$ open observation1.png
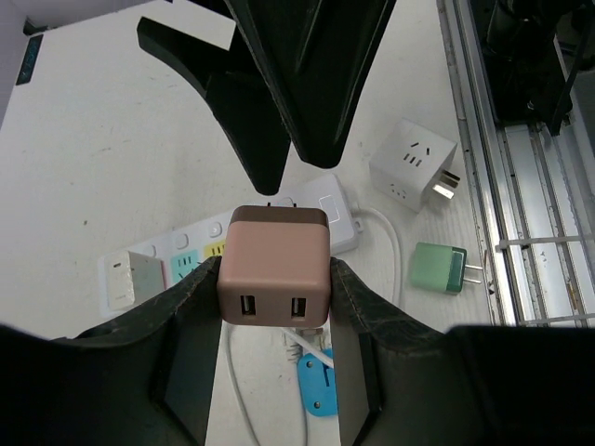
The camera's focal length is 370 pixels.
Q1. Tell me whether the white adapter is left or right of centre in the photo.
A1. Right

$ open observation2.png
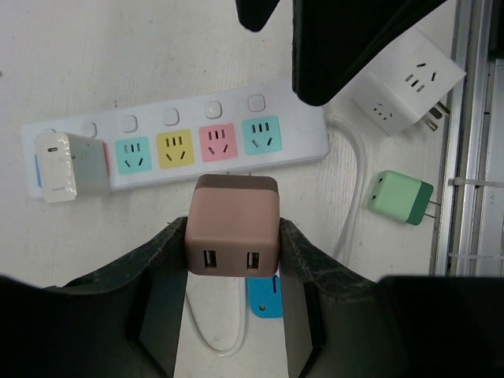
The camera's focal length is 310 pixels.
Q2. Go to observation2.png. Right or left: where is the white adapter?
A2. Right

